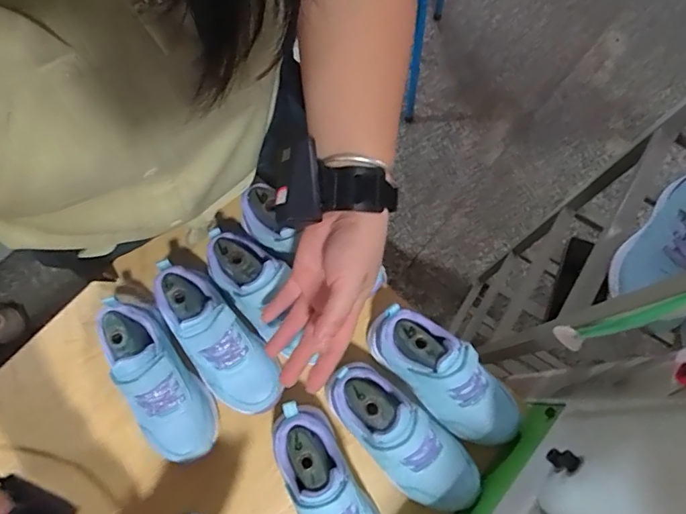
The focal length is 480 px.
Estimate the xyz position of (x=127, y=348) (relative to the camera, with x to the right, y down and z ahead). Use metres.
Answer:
(-0.209, 0.089, 0.471)

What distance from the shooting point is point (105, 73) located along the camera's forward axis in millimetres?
240

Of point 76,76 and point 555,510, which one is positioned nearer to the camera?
point 76,76

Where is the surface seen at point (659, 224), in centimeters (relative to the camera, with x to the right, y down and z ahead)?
(30.9, -3.2, 47.3)

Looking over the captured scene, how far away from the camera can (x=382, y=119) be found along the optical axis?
1.274ft

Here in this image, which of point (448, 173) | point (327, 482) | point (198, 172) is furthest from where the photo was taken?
point (448, 173)

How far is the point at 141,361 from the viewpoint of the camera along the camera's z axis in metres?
0.47

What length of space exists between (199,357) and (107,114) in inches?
12.11

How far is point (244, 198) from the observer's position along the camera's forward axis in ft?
1.75

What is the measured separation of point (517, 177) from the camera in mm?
1488

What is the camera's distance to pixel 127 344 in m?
0.47

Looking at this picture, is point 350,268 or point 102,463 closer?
point 350,268

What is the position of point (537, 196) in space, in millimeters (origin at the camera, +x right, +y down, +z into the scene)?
(585, -181, 1459)

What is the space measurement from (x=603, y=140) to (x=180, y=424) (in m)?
1.51

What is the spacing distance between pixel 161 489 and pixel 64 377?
168 mm

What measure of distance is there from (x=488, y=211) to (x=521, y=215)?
0.310 ft

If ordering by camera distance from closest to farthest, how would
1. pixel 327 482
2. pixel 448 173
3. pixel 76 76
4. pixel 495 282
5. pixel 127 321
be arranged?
pixel 76 76 < pixel 327 482 < pixel 127 321 < pixel 495 282 < pixel 448 173

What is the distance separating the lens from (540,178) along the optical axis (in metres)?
1.47

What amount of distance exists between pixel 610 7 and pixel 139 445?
196.6 centimetres

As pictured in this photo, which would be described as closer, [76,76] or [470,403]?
[76,76]

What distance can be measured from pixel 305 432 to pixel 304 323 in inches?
4.22

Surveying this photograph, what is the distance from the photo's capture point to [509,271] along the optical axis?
118.3cm

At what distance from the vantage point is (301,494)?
1.453 feet
